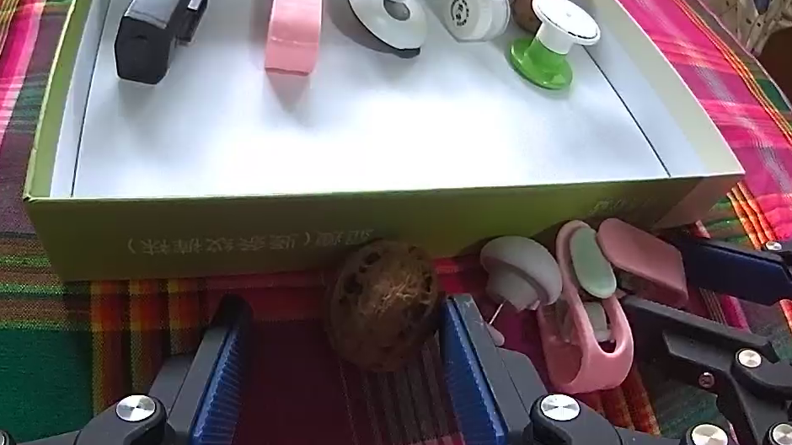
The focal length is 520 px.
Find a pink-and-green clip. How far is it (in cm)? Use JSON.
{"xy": [585, 320], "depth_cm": 12.5}
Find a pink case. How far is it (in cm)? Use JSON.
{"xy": [292, 17], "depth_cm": 17.3}
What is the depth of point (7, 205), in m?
0.130
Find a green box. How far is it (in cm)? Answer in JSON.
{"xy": [260, 232], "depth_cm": 11.7}
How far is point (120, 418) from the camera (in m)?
0.073
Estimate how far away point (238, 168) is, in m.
0.155
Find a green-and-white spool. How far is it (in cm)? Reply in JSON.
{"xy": [553, 42], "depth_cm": 20.7}
